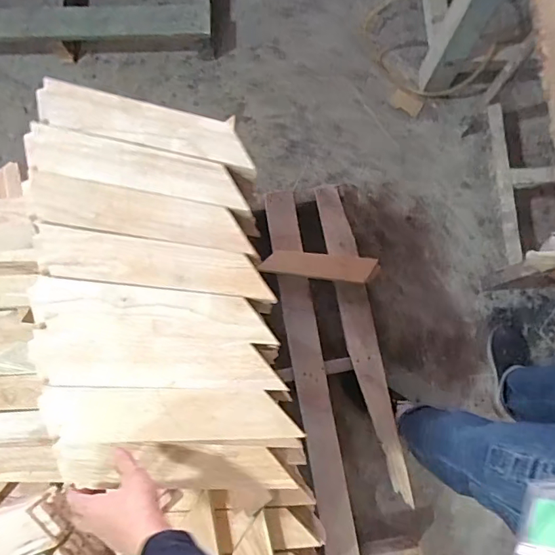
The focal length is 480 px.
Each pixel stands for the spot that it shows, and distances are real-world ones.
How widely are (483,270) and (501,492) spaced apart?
84.3 cm

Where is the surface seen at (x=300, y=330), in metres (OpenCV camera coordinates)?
(0.058, 0.132, 1.178)

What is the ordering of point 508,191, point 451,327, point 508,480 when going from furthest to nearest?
1. point 451,327
2. point 508,191
3. point 508,480

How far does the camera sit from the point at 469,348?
4.130ft

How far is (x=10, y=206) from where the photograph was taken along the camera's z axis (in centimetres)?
76.9

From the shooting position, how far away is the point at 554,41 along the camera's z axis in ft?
2.17

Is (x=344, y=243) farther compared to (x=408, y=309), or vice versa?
(x=408, y=309)

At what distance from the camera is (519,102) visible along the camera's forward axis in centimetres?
137.5

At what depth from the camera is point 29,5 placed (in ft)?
4.09

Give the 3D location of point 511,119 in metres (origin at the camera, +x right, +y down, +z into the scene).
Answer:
(0.672, -0.455, 1.367)

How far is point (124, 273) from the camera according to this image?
22.40 inches

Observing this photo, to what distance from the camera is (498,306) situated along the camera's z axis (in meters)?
1.28

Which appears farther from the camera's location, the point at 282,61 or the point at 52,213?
the point at 282,61

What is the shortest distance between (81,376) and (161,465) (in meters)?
0.15

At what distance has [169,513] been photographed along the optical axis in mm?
673

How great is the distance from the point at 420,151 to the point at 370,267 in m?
0.43

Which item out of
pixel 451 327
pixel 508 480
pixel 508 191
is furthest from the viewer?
pixel 451 327

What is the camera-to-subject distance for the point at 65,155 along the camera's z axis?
0.59 m

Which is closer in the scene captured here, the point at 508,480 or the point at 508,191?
the point at 508,480

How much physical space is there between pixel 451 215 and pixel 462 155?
182mm

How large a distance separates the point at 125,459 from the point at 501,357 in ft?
3.44

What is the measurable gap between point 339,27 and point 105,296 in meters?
1.20

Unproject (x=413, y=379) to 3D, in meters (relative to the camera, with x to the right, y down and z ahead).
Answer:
(0.356, 0.267, 1.245)
